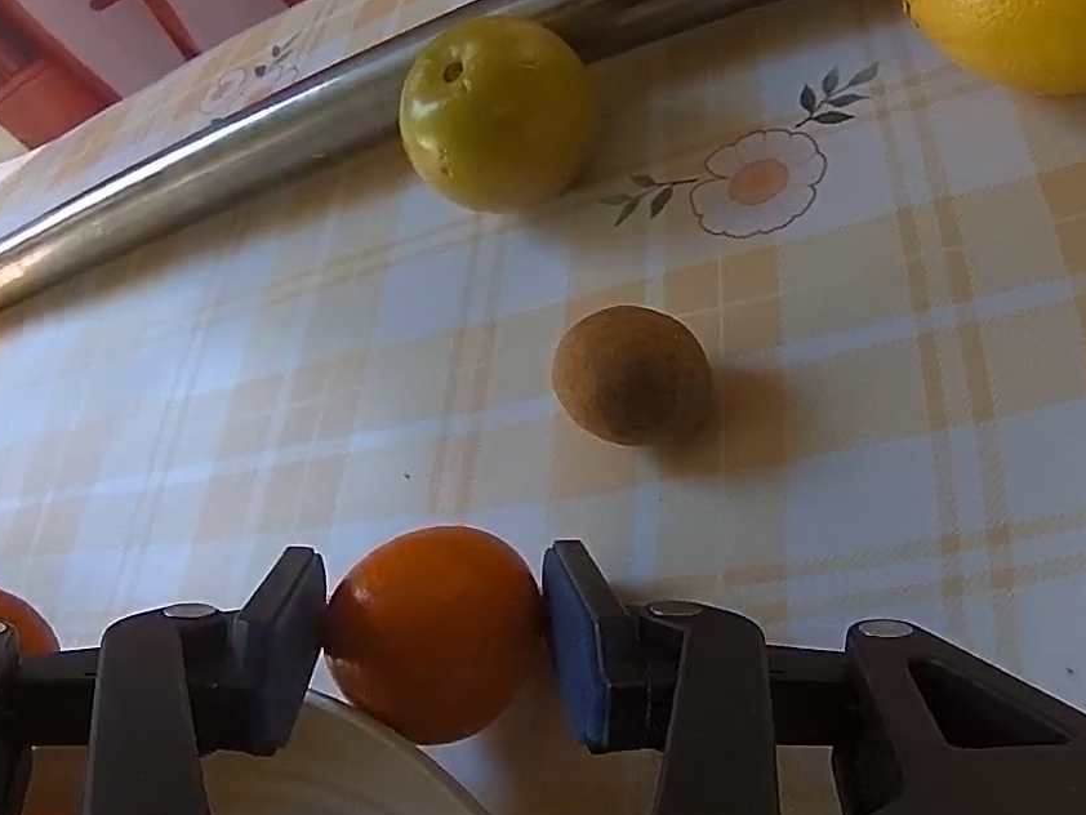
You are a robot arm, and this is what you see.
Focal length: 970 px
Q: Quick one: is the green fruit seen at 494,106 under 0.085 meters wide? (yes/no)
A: Yes
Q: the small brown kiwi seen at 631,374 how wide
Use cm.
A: ~3.0 centimeters
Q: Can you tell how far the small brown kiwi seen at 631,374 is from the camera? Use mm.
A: ~166 millimeters
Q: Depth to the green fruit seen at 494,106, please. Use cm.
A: ~20.9 centimeters
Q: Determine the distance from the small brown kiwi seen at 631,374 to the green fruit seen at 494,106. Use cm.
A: ~7.5 centimeters
